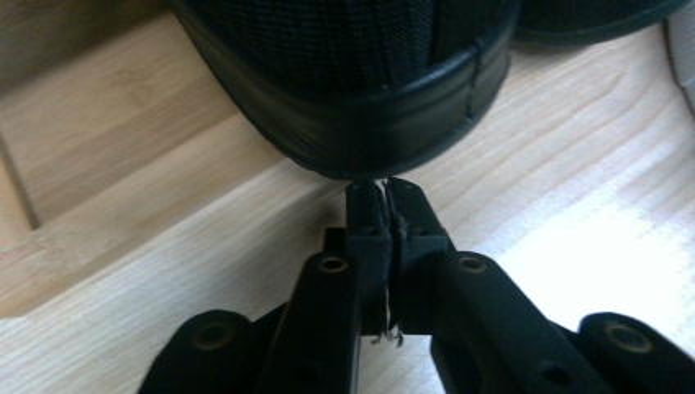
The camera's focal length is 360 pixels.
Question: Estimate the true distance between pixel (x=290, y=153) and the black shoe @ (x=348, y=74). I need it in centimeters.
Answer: approx. 4.3 centimeters

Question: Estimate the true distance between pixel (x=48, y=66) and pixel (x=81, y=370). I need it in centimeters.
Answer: approx. 11.3 centimeters

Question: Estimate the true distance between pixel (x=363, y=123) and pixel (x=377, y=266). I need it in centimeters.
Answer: approx. 3.3 centimeters

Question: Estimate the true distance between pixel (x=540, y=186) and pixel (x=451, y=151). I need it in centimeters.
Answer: approx. 3.4 centimeters

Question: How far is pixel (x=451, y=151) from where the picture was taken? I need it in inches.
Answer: approx. 5.2 inches

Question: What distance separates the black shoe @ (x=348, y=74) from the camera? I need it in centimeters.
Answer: approx. 7.5 centimeters

